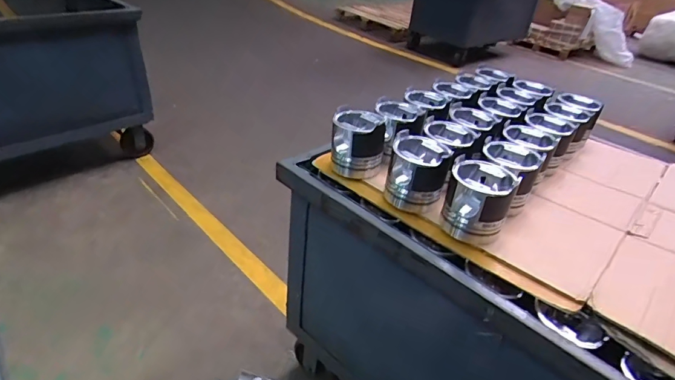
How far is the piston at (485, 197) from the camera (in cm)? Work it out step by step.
Edge pixels: (490, 162), (464, 242)
Physical size: about 13.5 cm
Size in pixels = sqrt((490 - 464)^2 + (242 - 162)^2) = 84 px
Focal length: about 410 px
Depth = focal length * physical size / size in pixels = 410 * 13.5 / 84 = 65.9 cm
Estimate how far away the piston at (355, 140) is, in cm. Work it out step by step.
Edge pixels: (358, 109), (358, 179)
Physical size: about 13.4 cm
Size in pixels = 179 - 109 = 70 px
Depth = focal length * physical size / size in pixels = 410 * 13.4 / 70 = 78.5 cm
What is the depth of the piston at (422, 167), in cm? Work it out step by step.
Edge pixels: (427, 137), (406, 212)
Physical size: about 13.4 cm
Size in pixels = sqrt((427 - 406)^2 + (212 - 137)^2) = 78 px
Depth = focal length * physical size / size in pixels = 410 * 13.4 / 78 = 70.4 cm
